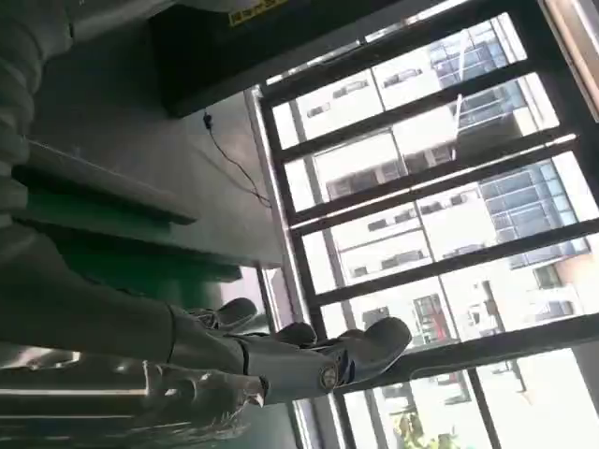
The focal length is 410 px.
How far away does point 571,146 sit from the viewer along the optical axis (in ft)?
7.936

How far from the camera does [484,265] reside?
254.0 centimetres

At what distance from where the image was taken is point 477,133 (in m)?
2.642

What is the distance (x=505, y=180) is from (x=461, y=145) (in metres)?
0.358

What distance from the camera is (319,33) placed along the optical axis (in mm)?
473

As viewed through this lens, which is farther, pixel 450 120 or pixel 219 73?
pixel 450 120

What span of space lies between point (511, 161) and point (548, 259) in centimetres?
64.8

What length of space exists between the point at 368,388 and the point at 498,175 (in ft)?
5.329

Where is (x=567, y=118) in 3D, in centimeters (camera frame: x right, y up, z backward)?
(162.9, 64.6, -242.5)

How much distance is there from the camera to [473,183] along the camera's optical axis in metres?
2.620

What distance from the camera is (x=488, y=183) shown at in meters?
2.595

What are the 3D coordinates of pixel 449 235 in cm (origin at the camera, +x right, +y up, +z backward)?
(98.6, -7.0, -264.6)

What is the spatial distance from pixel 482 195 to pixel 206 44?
2459mm

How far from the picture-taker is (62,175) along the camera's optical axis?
0.994 feet

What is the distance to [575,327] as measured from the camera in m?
2.271

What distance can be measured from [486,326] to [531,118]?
1.342 m

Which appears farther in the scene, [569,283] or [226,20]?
[569,283]

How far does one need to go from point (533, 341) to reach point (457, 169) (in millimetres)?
1148

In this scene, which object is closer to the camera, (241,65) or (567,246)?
(241,65)

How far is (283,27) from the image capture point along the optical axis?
1.607 ft

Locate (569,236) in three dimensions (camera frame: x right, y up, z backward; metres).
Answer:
(1.602, -0.069, -2.366)
